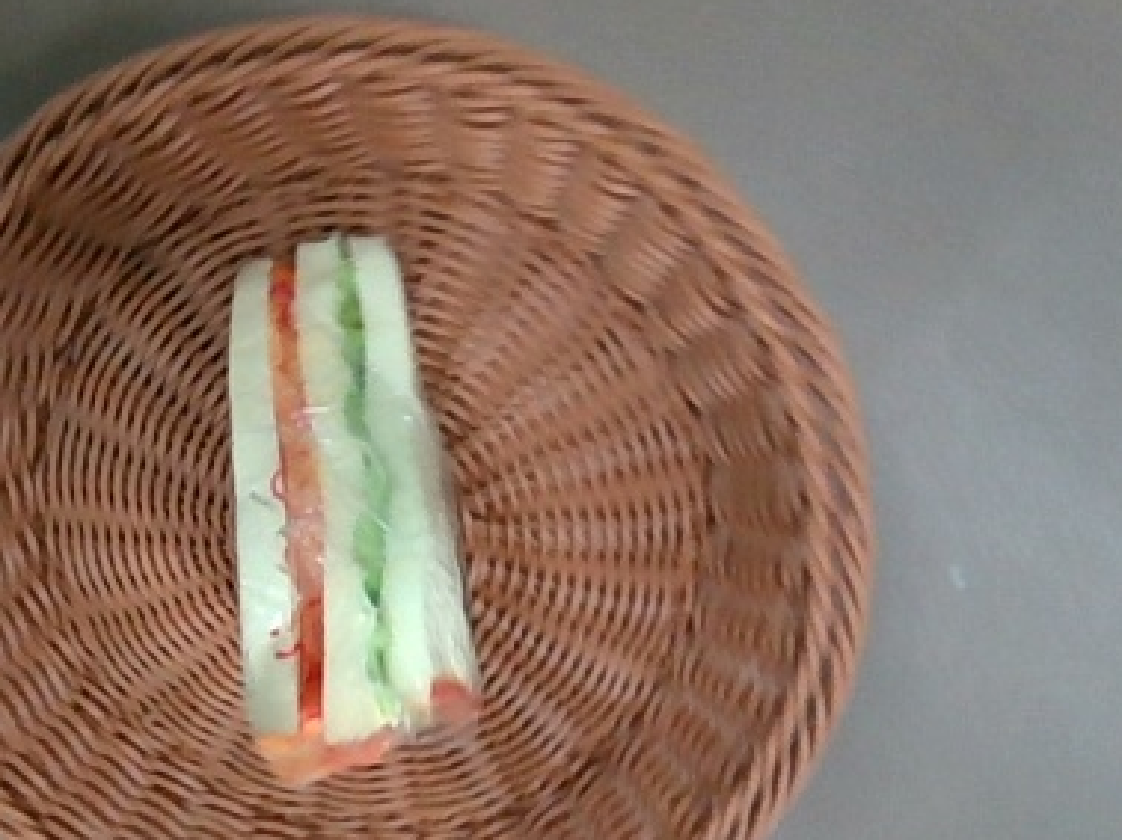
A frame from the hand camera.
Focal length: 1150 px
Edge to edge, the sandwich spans 2 inches.
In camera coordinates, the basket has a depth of 14 inches.
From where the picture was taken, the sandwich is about 11 inches away.
